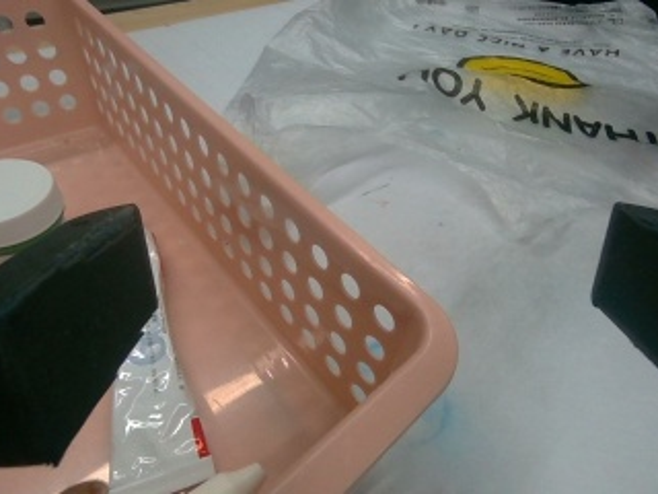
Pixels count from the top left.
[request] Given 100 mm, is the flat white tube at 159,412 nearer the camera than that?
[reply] no
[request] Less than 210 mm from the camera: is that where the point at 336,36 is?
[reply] no
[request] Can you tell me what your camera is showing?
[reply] My camera shows a pink perforated basket holding a tube and a white-lidded container, with a printed plastic bag on the white surface beside it and dark gripper fingers at the edges.
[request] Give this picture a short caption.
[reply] Pink basket beside a plastic bag
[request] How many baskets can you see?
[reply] I can see one basket.
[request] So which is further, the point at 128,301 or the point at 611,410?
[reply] the point at 611,410
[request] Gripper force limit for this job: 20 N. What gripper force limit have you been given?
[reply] My gripper force limit is 20 N.
